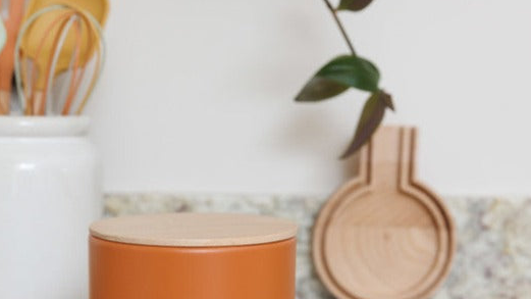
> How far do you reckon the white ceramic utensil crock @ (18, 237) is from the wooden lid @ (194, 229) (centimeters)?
22.8 centimeters
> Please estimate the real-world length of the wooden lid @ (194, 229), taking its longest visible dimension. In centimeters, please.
12.6 centimeters
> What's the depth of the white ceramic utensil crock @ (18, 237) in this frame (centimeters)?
105.6 centimeters
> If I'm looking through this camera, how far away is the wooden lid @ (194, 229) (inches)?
34.3 inches
